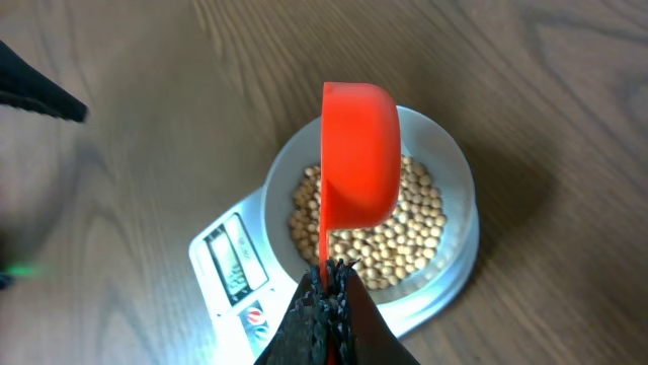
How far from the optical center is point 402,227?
0.206m

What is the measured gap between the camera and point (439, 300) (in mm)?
204

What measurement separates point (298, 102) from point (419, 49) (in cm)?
12.5

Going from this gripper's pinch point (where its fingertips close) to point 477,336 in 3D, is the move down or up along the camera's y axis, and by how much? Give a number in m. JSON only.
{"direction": "down", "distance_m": 0.067}

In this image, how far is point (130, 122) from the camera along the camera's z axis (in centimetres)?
40.3

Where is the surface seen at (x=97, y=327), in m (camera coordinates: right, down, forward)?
(-0.215, 0.142, 0.313)

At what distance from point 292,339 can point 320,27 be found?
0.350m

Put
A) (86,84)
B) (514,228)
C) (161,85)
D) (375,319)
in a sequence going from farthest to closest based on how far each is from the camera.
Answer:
(86,84) > (161,85) > (514,228) > (375,319)

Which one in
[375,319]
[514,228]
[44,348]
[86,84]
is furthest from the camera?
[86,84]

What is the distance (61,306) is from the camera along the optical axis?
13.30 inches

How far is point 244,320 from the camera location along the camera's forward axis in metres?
0.251

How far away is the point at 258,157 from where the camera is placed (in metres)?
0.320

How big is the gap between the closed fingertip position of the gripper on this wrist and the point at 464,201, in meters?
0.108

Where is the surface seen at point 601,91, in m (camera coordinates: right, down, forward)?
(0.207, -0.065, 0.240)

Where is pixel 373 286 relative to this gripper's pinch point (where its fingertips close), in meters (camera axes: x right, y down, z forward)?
(0.032, 0.029, 0.103)

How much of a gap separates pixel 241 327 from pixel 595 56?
0.342 m

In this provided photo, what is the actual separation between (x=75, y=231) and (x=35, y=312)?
8.9 centimetres

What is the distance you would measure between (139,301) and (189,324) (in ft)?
0.211

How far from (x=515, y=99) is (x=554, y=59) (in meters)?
0.046

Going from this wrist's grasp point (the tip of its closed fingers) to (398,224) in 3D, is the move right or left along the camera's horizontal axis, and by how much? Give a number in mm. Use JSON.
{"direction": "right", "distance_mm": 49}

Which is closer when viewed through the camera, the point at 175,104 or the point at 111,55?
the point at 175,104

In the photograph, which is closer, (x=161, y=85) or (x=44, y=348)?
(x=44, y=348)

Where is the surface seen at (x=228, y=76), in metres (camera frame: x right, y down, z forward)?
(-0.105, -0.118, 0.373)

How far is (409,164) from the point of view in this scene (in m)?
0.218

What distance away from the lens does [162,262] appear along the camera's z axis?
0.315 metres

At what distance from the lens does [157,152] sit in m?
0.369
